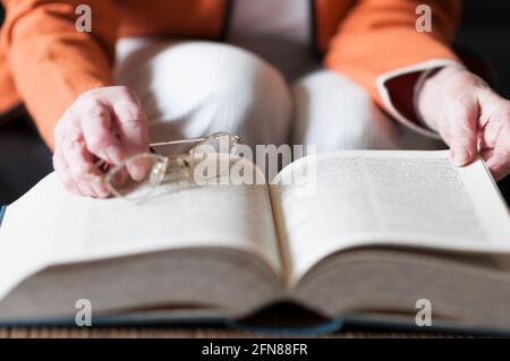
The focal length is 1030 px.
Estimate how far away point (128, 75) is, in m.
1.152
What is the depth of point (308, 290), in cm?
80.0
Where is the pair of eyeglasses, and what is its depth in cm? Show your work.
Pixel: (163, 166)
Opposite edges: (95, 181), (240, 139)
Span in the image = sqrt((240 - 95)**2 + (181 - 139)**2) = 151 px
Real span ~ 13.0 cm
Depth = focal length * real span / span in the image = 1030 * 13.0 / 151 = 88.7 cm
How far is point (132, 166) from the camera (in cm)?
87.4
